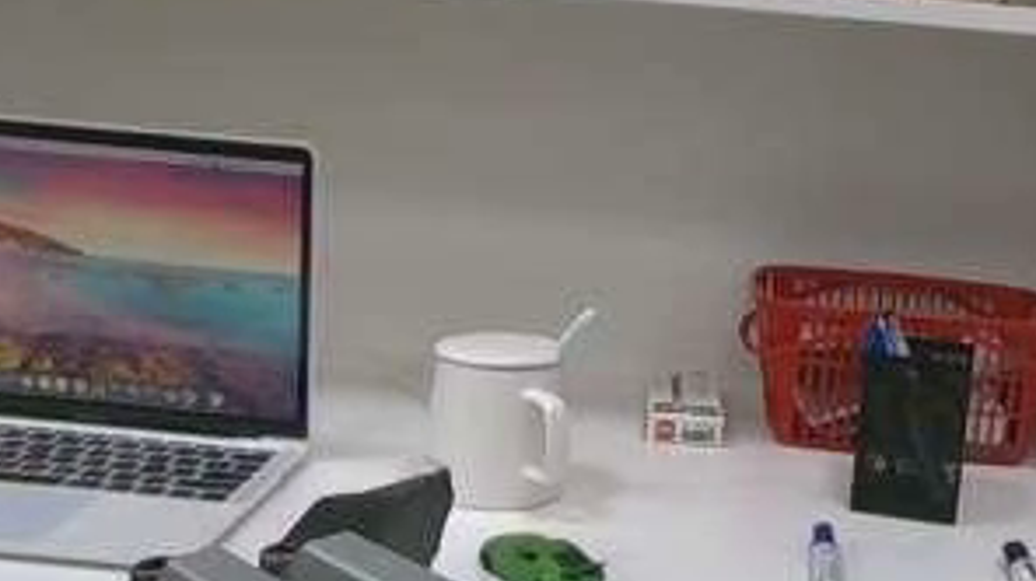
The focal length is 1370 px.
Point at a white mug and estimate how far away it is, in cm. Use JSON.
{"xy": [498, 383], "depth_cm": 84.0}
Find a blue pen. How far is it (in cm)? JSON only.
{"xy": [824, 561], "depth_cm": 79.0}
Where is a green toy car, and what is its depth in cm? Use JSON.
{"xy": [544, 568], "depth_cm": 71.8}
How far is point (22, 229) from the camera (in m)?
0.884
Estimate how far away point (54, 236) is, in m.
0.884
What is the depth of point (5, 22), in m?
1.185
